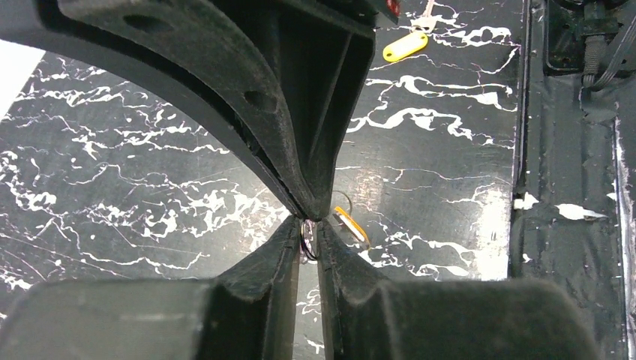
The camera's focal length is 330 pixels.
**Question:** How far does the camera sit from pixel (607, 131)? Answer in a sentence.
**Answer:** That's 0.265 m.

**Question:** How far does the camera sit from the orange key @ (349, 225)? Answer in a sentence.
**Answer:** That's 0.284 m.

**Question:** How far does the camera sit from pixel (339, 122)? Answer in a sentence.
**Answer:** That's 0.133 m.

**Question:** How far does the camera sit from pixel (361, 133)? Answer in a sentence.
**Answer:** That's 0.324 m.

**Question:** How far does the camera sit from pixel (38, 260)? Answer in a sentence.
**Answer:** That's 0.373 m.

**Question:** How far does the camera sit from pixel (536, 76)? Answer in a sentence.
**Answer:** That's 0.299 m.

